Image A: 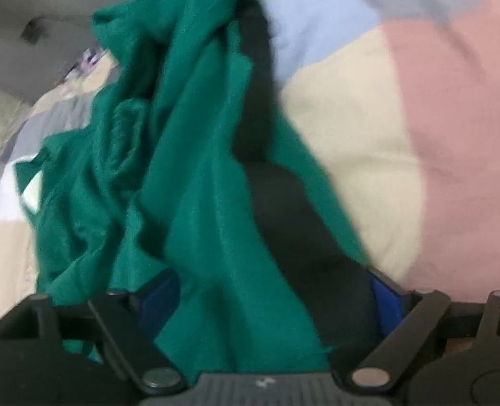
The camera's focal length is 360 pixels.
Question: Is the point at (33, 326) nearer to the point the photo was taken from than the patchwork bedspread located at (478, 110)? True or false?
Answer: true

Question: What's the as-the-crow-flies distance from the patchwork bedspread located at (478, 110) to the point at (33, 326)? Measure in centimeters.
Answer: approx. 17.6 cm

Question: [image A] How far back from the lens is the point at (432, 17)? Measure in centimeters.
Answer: approx. 15.8 cm

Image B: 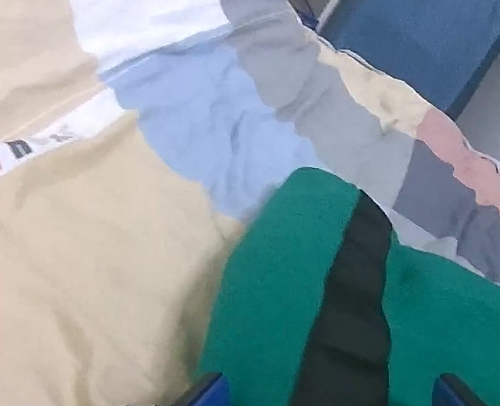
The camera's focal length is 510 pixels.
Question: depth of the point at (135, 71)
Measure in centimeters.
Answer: approx. 39.6 cm

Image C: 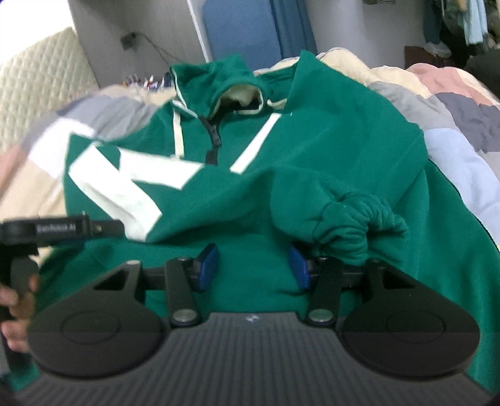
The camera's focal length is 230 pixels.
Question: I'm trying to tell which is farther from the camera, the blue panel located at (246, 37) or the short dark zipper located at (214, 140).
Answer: the blue panel

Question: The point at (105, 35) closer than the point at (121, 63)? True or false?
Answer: true

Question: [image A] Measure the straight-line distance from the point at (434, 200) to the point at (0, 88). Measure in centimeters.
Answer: approx. 159.3 cm

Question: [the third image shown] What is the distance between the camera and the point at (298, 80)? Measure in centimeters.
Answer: approx. 32.5 cm

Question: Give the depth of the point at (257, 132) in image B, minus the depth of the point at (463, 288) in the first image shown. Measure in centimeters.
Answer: 35.8 cm

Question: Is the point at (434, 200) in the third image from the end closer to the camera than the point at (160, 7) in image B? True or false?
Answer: true

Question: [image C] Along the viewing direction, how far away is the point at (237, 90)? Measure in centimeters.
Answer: approx. 34.3 cm

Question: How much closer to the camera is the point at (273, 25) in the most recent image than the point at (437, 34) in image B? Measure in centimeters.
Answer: 27.8 cm

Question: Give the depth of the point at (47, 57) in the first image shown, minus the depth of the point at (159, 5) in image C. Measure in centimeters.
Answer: 45.9 cm

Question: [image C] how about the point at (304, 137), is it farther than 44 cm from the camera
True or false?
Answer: false

